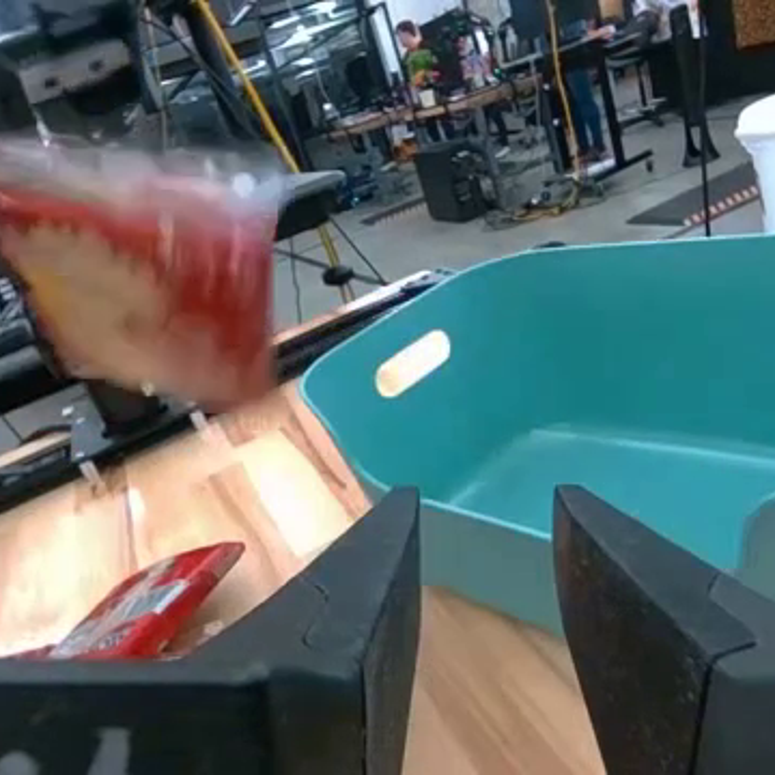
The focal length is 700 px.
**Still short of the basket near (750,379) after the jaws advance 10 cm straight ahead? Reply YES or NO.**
YES.

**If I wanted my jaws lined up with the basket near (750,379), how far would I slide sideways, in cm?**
Right: 14.6 cm.

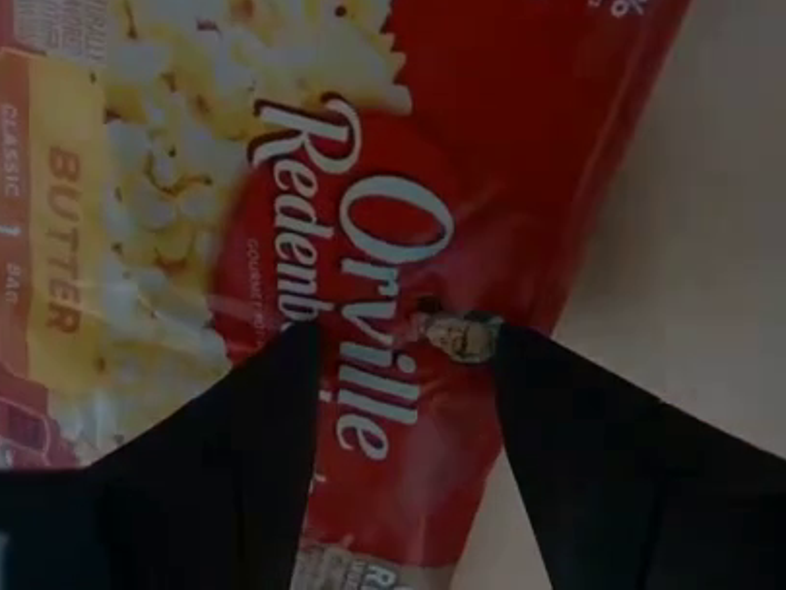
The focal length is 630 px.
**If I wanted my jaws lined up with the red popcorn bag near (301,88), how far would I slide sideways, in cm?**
Left: 1.9 cm.

